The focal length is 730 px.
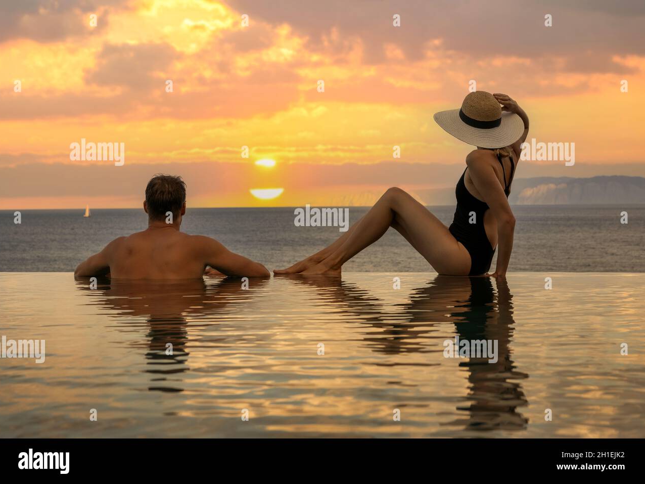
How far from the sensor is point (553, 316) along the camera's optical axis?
483 cm

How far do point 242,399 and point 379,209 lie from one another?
459 centimetres

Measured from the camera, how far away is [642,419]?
2.42m

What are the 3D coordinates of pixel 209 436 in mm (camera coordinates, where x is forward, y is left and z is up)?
(2246, 349, -598)

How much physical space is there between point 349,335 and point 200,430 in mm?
1847

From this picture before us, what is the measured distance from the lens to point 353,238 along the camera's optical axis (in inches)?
283

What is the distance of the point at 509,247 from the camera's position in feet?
22.1

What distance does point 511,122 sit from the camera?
7.09 metres

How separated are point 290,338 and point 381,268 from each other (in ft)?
162

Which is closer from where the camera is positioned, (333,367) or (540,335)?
(333,367)

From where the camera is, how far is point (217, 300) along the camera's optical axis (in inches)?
225

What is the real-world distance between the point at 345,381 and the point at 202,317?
197cm

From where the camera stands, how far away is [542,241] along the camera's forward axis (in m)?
78.5

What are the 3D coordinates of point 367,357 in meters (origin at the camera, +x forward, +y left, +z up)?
(3.40, -0.21, -0.54)

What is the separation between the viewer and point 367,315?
490cm

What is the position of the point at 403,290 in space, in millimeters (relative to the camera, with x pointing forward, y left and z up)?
(6681, -737, -443)

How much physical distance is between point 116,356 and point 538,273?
6042 millimetres

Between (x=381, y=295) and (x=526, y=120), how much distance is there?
2.46 m

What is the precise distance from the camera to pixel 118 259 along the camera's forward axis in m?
6.77
